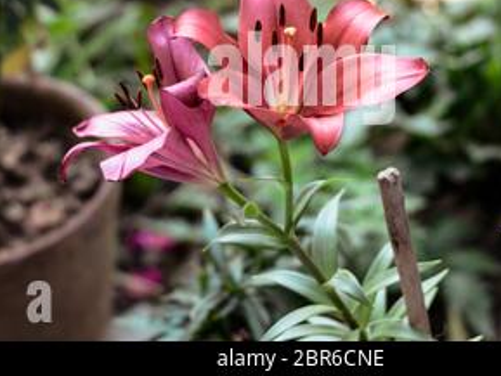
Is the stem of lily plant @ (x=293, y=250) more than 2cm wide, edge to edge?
No.
